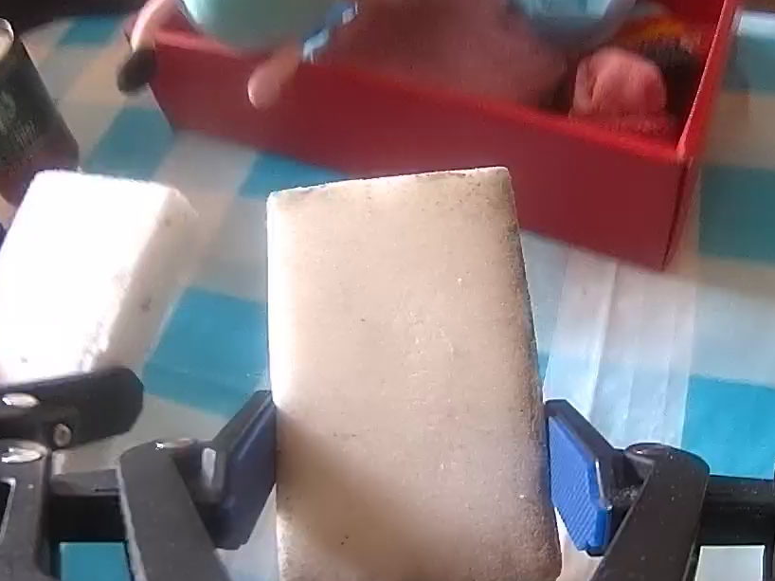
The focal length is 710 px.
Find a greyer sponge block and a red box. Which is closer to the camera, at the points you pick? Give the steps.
Greyer sponge block: at (404, 361), depth: about 13.2 cm
Red box: at (588, 186), depth: about 26.1 cm
Depths: 13.2 < 26.1
Answer: greyer sponge block
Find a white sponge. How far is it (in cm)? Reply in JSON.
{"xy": [94, 259], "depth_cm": 18.4}
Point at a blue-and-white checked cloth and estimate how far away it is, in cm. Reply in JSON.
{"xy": [772, 340], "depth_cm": 25.6}
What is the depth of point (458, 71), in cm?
31.9
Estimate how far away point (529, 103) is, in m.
0.321
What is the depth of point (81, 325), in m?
0.176
